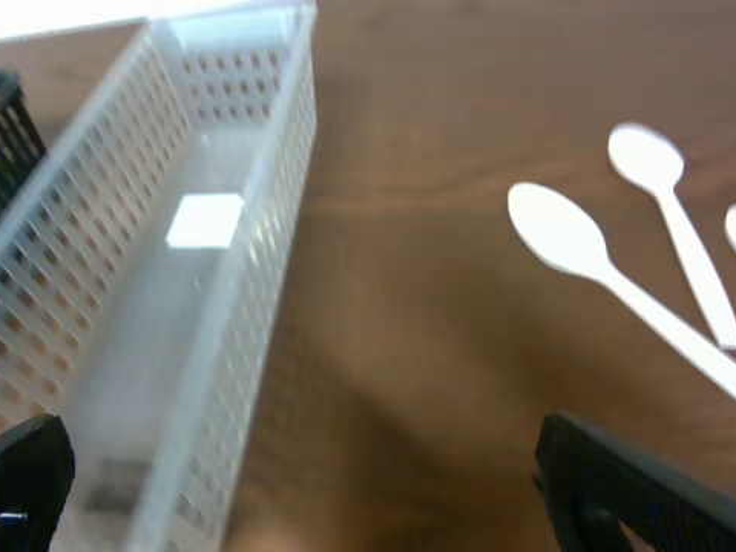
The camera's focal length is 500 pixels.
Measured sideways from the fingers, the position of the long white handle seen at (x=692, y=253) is 211 mm to the right.
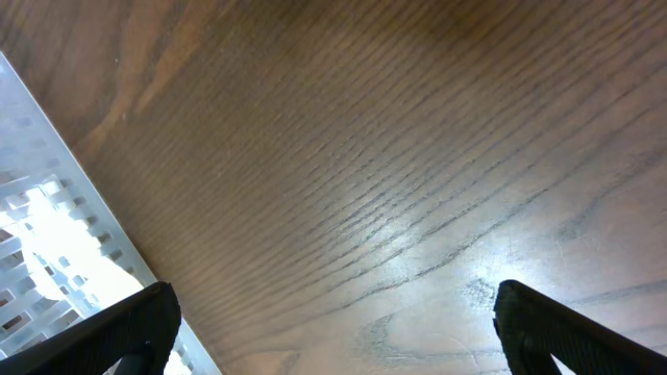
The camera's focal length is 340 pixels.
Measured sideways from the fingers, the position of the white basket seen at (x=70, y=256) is 155 mm to the left.
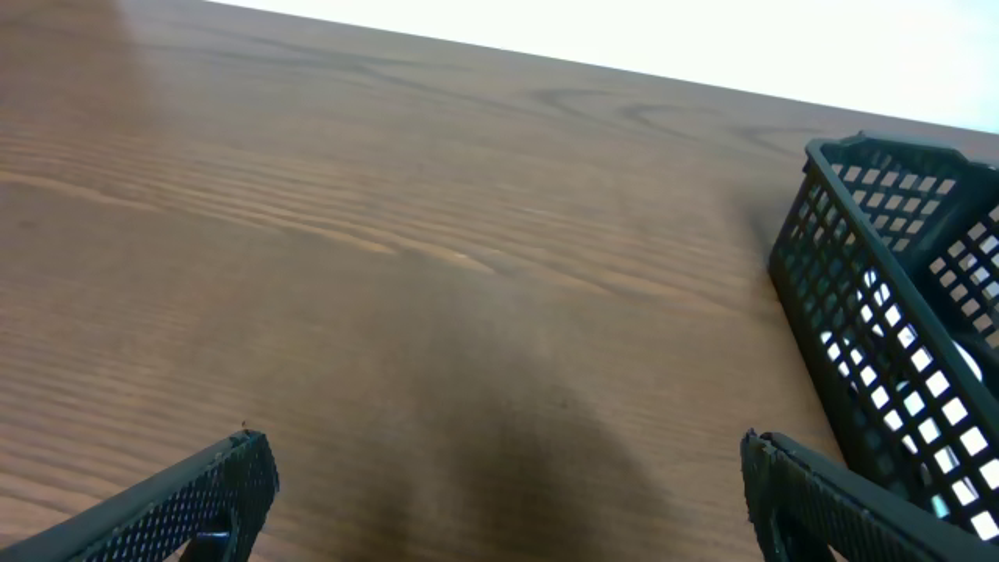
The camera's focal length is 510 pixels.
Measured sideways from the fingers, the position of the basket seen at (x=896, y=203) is 256 mm to the right.
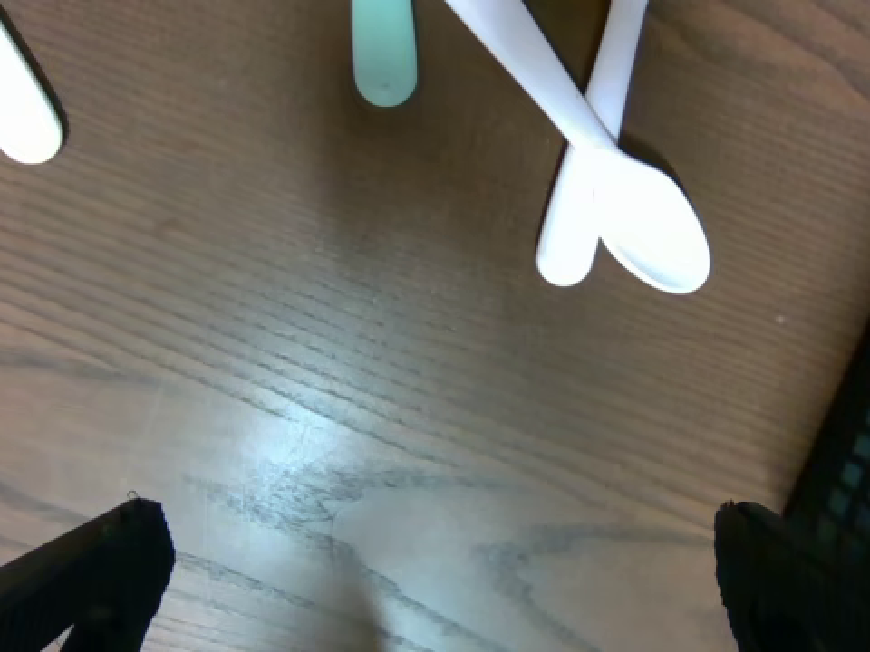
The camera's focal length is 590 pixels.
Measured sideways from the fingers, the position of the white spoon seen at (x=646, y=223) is 78 mm to the right.
